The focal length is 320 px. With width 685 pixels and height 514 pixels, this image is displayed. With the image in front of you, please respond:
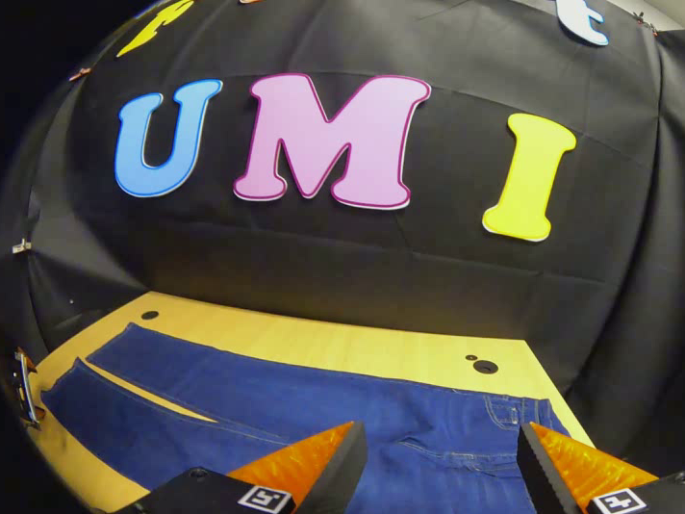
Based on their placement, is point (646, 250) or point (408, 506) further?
point (646, 250)

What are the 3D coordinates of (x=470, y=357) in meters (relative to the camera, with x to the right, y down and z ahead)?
(0.268, 0.245, 0.583)

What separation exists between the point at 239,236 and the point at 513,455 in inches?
26.43

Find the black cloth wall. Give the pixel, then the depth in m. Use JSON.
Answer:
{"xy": [396, 267], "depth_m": 0.620}

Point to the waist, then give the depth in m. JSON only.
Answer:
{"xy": [518, 414], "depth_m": 0.389}

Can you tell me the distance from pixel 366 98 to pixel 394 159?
15.1 cm

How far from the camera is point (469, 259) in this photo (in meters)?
0.598

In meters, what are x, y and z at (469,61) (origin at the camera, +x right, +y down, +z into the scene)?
(0.207, -0.463, 0.469)

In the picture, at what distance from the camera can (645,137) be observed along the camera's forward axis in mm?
449

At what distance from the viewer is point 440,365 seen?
557 millimetres

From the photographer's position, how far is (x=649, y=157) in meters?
0.464

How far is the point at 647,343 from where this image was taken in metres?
0.484

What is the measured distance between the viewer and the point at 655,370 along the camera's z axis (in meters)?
0.440

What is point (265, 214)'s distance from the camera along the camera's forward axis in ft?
2.021

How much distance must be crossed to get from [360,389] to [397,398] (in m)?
0.064

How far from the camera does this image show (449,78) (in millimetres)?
486

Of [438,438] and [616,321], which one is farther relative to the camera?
[616,321]

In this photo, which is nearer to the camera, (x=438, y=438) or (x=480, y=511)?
(x=480, y=511)

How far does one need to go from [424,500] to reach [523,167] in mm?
659
